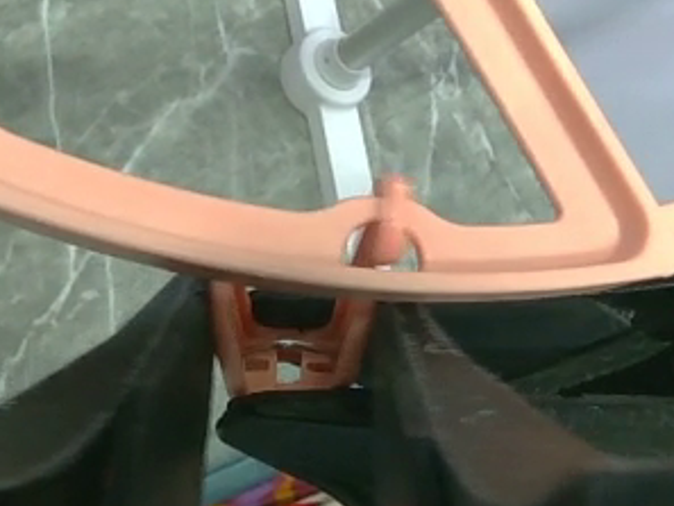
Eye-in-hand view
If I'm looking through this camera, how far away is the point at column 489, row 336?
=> Roughly 0.161 m
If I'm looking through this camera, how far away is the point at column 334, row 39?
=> Roughly 0.576 m
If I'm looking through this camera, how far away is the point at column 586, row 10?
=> Roughly 0.692 m
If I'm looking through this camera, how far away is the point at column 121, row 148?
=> Roughly 0.512 m
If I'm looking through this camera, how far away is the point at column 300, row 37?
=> Roughly 0.591 m
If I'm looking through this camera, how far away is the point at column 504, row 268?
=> Roughly 0.118 m
